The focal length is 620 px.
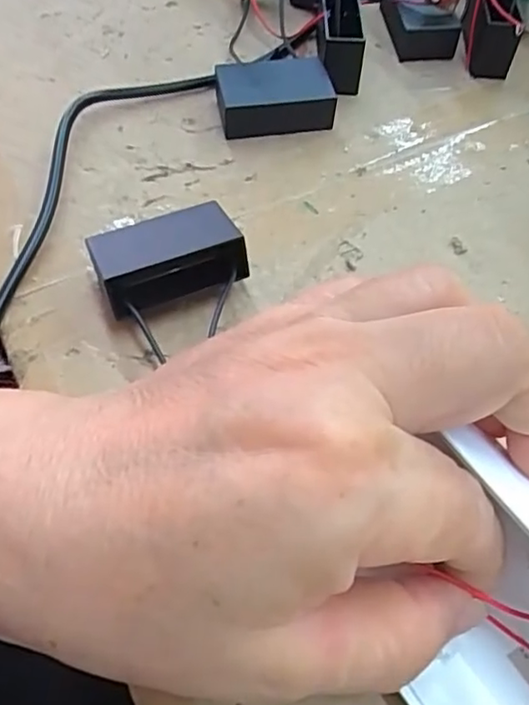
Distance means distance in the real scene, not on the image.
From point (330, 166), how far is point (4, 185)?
0.435 ft

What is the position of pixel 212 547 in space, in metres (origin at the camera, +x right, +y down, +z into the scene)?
(-0.009, 0.033, 0.108)

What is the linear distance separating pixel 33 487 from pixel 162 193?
15.3 cm

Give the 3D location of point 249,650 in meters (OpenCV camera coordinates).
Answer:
(-0.003, 0.054, 0.117)

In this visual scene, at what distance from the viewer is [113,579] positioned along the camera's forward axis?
0.11m

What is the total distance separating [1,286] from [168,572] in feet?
0.50

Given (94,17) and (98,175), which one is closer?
(98,175)

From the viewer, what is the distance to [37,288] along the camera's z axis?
223mm

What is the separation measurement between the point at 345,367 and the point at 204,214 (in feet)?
0.39

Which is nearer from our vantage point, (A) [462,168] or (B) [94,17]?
(A) [462,168]

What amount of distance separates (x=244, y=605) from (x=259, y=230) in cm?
16.1

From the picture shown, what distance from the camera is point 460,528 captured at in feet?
0.39

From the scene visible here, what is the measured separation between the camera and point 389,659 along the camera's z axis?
0.13 meters

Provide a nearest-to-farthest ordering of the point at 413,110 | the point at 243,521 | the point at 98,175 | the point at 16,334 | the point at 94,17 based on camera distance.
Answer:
the point at 243,521 → the point at 16,334 → the point at 98,175 → the point at 413,110 → the point at 94,17

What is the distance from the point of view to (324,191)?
0.819 feet

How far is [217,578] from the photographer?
4.28 inches

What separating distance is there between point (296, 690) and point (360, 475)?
48mm

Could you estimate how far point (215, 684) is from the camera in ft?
0.39

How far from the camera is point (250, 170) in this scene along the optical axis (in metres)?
0.26

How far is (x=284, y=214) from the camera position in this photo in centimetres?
24.5

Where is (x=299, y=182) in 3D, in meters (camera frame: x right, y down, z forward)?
(0.015, -0.071, 0.253)

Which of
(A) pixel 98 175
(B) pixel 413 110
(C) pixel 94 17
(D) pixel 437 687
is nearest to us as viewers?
(D) pixel 437 687

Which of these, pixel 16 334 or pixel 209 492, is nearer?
pixel 209 492
